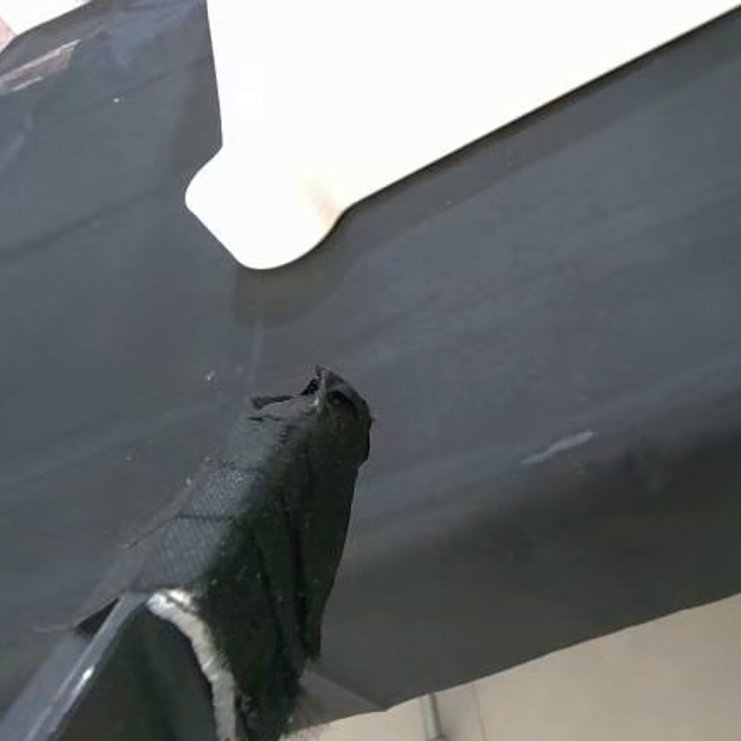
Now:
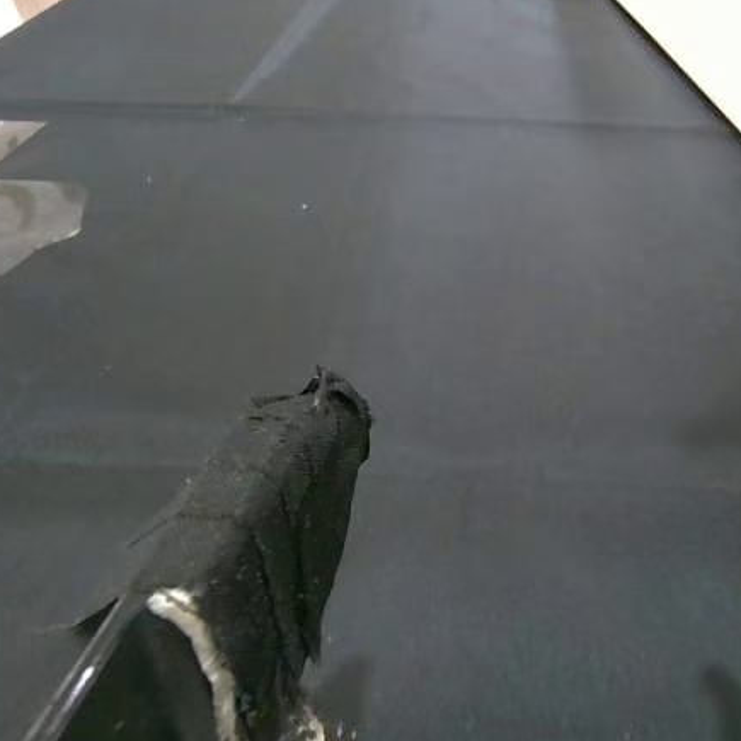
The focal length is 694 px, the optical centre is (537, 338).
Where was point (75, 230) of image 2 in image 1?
out of view
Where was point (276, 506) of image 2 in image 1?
on the gripper
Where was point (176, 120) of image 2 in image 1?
out of view
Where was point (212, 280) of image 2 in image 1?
out of view
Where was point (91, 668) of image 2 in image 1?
on the gripper
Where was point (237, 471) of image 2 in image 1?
on the gripper
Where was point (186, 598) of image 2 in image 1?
on the gripper
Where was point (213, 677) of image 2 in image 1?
on the gripper
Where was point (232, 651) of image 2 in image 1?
on the gripper
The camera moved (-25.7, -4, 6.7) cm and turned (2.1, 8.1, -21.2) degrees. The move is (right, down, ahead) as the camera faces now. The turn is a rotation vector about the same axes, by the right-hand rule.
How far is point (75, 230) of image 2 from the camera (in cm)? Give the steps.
Same point in image 1: out of view, so can't triangulate
Estimated depth ≈ 28.6 cm
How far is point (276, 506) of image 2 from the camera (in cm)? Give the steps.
Same point in image 1: it moves with the camera, so can't triangulate
Estimated depth ≈ 6.9 cm
